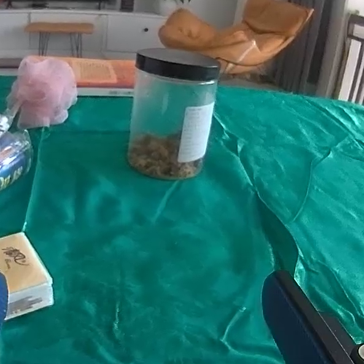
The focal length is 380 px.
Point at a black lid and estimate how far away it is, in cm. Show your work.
Pixel: (177, 65)
Opposite edges: (136, 57), (220, 71)
Span in pixels = √((220 - 136)² + (71 - 57)²) = 85 px
True span ≈ 7.7 cm
Depth = focal length · true span / span in pixels = 380 · 7.7 / 85 = 34.4 cm
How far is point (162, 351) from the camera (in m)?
0.197
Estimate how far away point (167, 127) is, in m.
0.344
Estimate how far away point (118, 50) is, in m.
2.716
